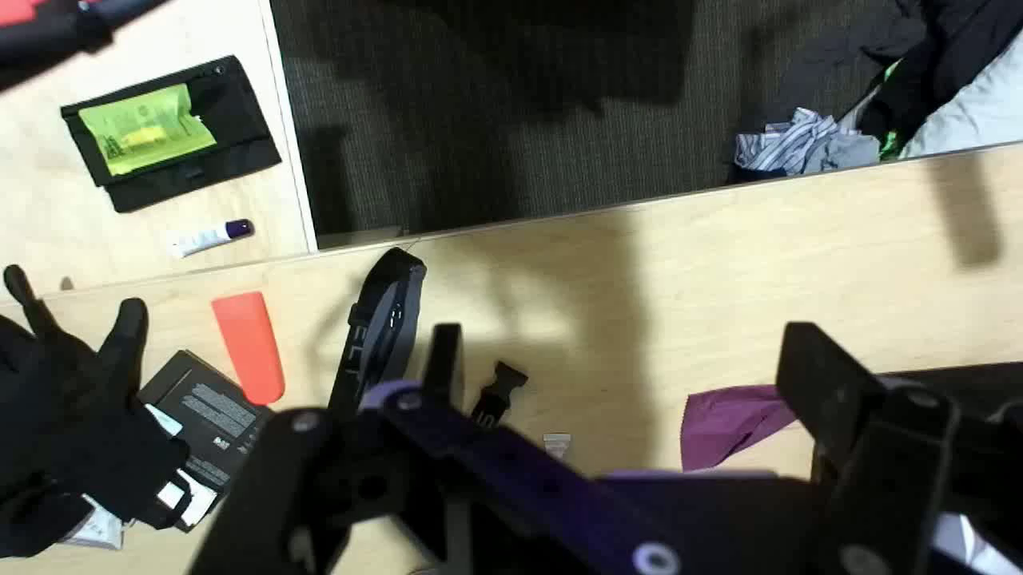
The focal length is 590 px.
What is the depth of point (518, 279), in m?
0.56
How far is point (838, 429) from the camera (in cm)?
13.3
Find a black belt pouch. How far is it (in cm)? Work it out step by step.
Position in the image: (243, 152)
Edges: (85, 162), (258, 107)
Size in the image = √((258 - 85)² + (162 - 107)²) = 182 px
Real size ≈ 16.5 cm
Depth = focal length × real size / size in the image = 590 × 16.5 / 182 = 53.5 cm
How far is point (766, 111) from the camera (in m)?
1.39
